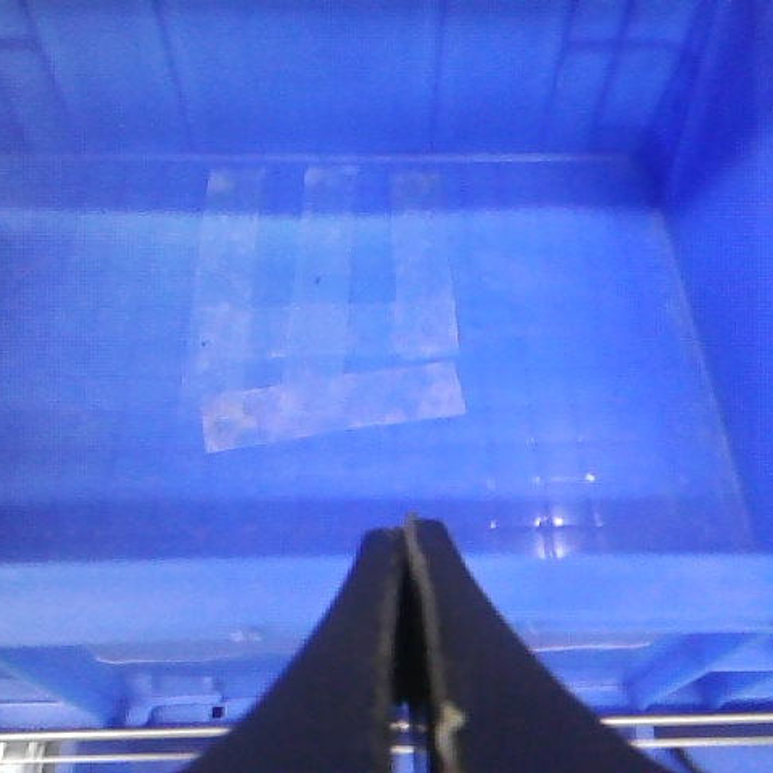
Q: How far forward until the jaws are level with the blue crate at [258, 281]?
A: About 30.9 cm along the axis.
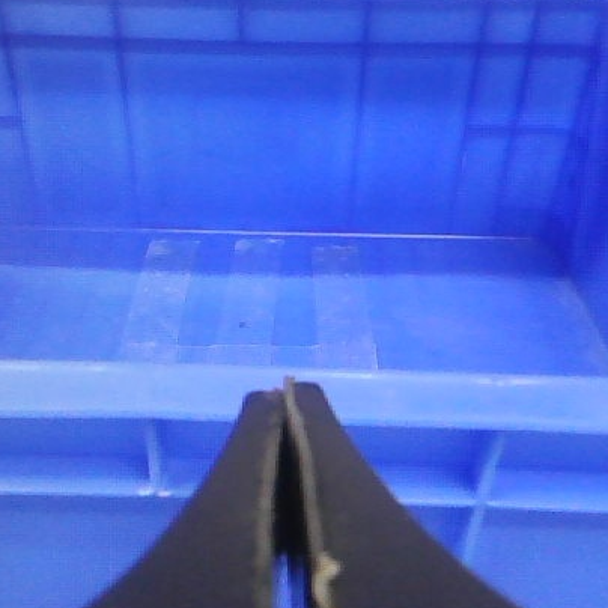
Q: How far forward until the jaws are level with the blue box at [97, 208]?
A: About 35.3 cm along the axis.
